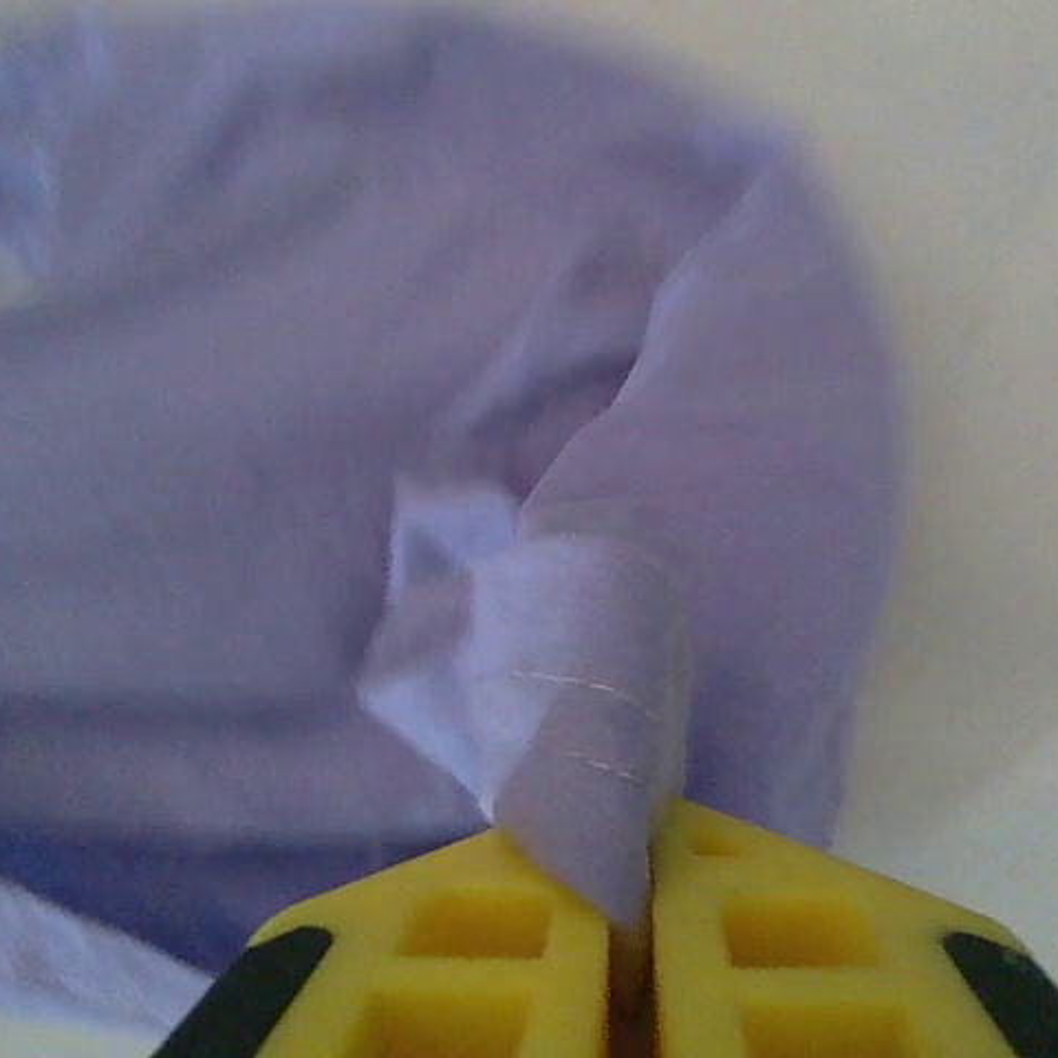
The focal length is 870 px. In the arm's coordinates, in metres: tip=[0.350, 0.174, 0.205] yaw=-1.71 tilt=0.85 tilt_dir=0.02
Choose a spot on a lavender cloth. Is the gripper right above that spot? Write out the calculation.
Lavender cloth: at (411, 479)
Going straight down, the gripper lands at: (737, 857)
Error right in the picture ≈ -0.110 m
Error up in the picture ≈ 0.126 m
Picture right, in the arm's axes = (cos(yaw), sin(yaw)) = (cos(-1.71), sin(-1.71)) = (-0.139, -0.990)
Picture up, in the arm's axes = (-sin(yaw), cos(yaw)) = (0.990, -0.139)
Move = error right · picture right + error up · picture up = -0.110 · (-0.139, -0.990) + 0.126 · (0.990, -0.139) = (0.140, 0.091) m
Target = tip + move = (0.350, 0.174) + (0.140, 0.091) = (0.490, 0.265) m
Distance to move = √(0.140² + 0.091²) = 0.167 m
Lined up (within 0.02 m)? 0.167 ≥ 0.02, so no
